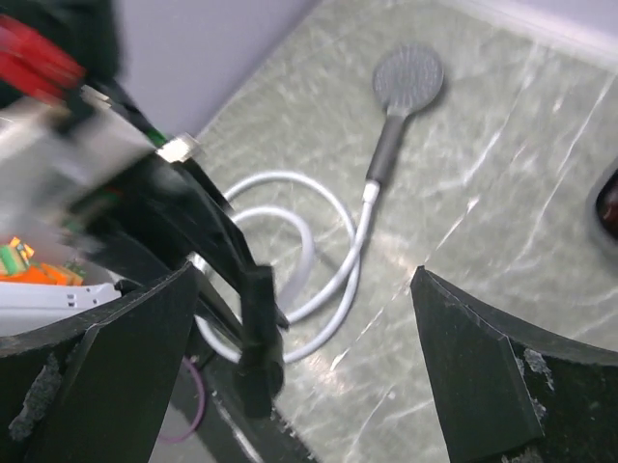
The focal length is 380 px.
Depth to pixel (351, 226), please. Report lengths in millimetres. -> 605
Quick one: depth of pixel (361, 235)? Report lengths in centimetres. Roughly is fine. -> 58
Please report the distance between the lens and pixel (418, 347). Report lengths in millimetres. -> 521
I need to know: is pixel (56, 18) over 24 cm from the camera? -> No
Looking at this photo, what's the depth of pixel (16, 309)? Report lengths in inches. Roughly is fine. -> 16
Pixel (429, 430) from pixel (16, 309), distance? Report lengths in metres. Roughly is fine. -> 0.51
